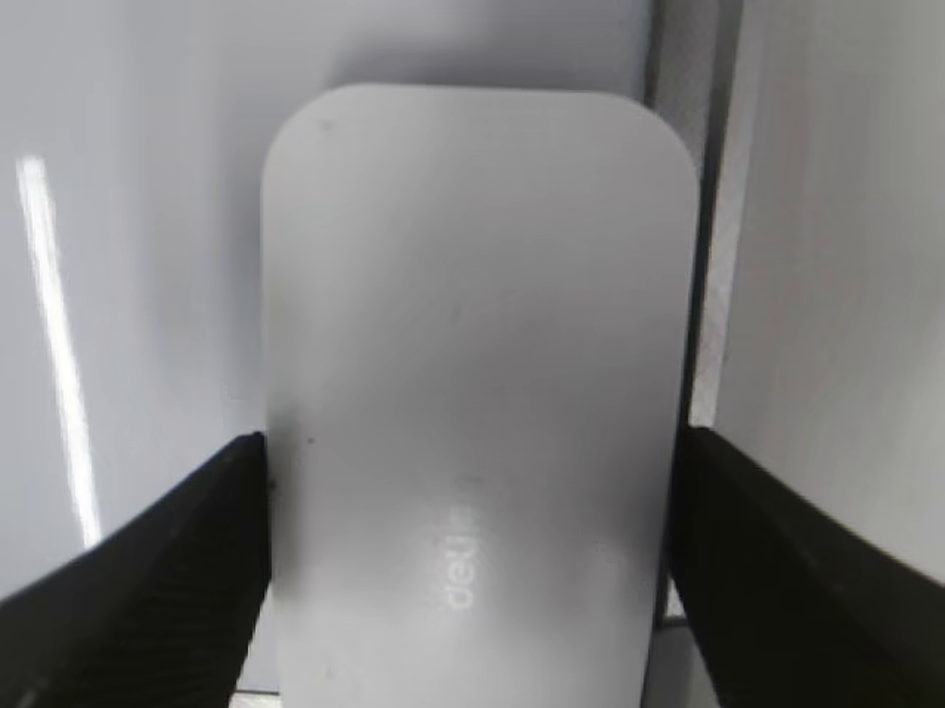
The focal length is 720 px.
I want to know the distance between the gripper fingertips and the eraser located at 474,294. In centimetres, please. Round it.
3
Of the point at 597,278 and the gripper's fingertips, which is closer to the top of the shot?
the point at 597,278
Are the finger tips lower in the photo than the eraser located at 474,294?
yes
